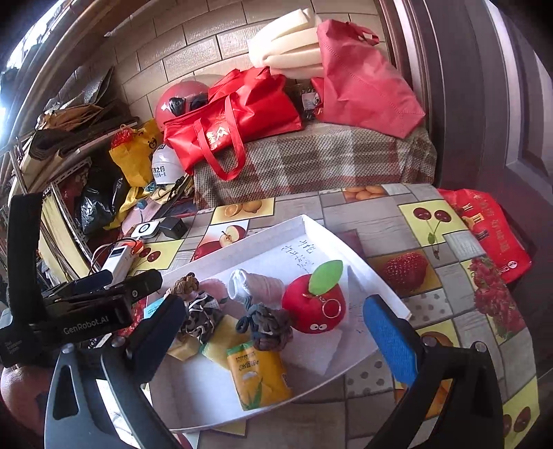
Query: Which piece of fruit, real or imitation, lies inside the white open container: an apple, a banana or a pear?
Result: Apple
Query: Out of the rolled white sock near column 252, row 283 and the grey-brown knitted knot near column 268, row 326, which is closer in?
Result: The grey-brown knitted knot.
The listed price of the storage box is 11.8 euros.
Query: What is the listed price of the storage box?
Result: 11.8 euros
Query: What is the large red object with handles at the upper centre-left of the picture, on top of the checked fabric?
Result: A red bag
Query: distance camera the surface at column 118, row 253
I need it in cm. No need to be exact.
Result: 42 centimetres.
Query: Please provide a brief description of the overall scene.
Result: A white open box holding assorted small items rests on a table covered with a fruit-patterned cloth, with a black gripper in the foreground. Behind the table, red bags and other belongings are piled on a surface draped in checked fabric. The left side is cluttered with further bags and small objects, and a dark panelled surface stands on the right.
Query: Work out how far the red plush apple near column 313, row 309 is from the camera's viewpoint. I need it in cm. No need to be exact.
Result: 20 centimetres.
